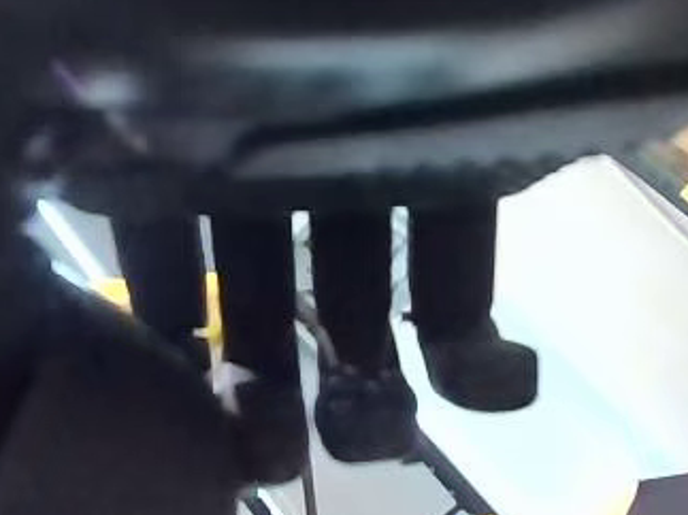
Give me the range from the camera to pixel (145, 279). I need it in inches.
3.9 inches.
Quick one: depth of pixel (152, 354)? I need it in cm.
8.8 centimeters.
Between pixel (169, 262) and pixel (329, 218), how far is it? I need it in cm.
2.6 centimeters.
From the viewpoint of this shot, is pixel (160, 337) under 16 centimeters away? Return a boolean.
True
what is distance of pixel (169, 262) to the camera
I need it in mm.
100 millimeters.
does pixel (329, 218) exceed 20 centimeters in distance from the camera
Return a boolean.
False
